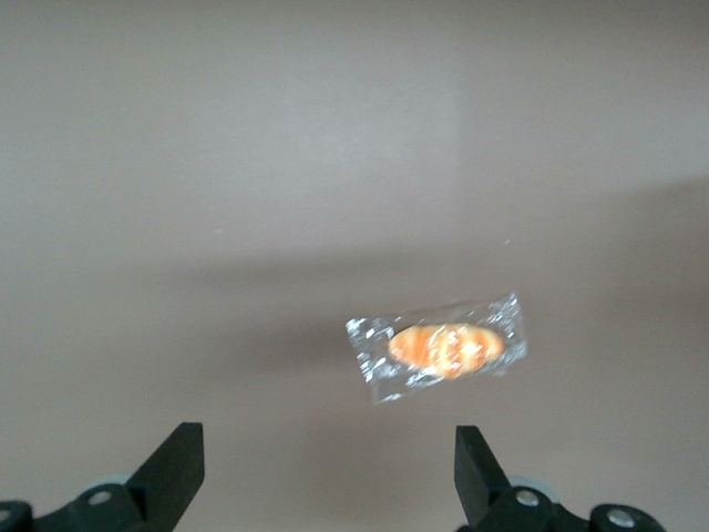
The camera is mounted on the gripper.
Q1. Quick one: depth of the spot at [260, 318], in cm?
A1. approximately 50.1 centimeters

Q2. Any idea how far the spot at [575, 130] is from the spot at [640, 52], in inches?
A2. approximately 4.3 inches

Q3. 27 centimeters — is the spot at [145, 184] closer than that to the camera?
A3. no

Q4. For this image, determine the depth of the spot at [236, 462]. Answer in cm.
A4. approximately 52.6 centimeters

